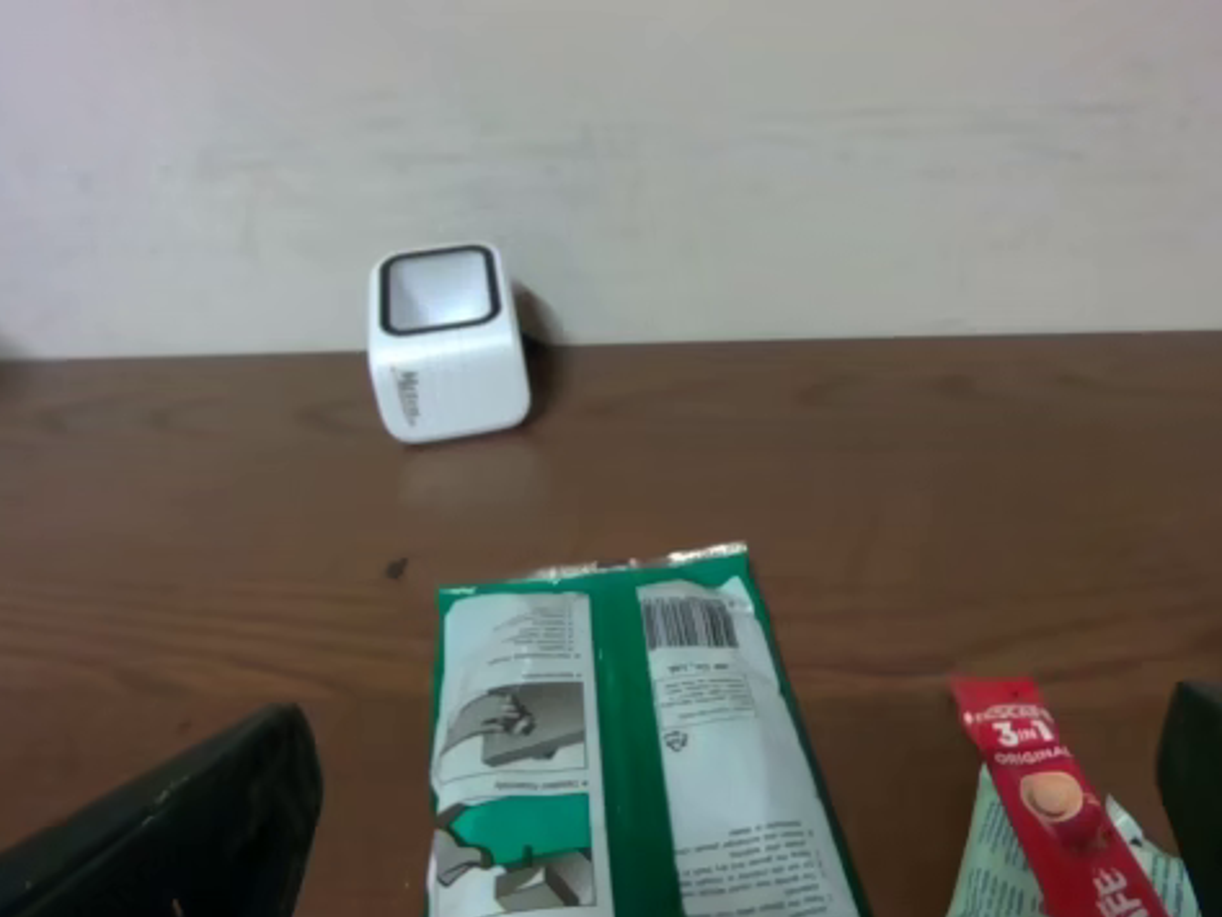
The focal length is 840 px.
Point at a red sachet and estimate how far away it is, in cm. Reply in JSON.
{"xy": [1094, 879], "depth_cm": 21.9}
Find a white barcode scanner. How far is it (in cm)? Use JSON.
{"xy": [445, 334], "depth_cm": 49.1}
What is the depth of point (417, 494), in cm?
46.4
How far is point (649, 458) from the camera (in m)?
0.48
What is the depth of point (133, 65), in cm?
55.0
